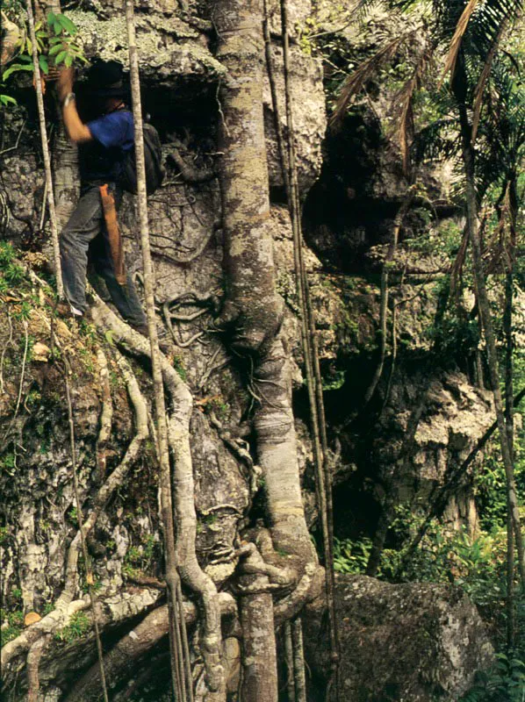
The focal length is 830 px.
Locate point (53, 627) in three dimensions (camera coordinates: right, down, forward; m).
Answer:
(-1.34, 1.78, 5.34)

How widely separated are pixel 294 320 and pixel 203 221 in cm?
139

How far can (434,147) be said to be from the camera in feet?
26.9

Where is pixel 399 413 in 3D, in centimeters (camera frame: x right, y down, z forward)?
(158, 72, 959)

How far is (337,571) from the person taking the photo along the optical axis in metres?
8.55

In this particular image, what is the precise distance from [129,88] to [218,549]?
12.2ft

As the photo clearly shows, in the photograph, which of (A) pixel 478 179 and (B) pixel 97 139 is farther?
(A) pixel 478 179

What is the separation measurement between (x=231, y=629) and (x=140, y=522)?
1335 mm

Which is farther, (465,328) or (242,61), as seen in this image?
(465,328)

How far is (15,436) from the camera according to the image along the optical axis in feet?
17.7

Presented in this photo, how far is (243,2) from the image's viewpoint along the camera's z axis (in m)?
7.44

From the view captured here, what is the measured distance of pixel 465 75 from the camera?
24.0 ft

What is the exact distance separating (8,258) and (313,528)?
14.5 ft

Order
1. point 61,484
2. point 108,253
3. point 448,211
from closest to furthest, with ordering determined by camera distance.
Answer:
point 61,484 → point 108,253 → point 448,211

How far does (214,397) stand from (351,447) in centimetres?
272

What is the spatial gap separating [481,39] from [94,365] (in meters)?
4.30

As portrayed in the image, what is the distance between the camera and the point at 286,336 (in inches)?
305

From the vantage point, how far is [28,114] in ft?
21.2

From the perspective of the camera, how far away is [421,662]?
6859mm

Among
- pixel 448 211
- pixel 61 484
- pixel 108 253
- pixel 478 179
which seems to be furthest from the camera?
pixel 448 211

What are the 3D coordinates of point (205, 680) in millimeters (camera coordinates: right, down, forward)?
(-420, 2445, 6184)

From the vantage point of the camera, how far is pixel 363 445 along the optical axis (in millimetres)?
9609

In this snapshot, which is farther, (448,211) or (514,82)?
(448,211)
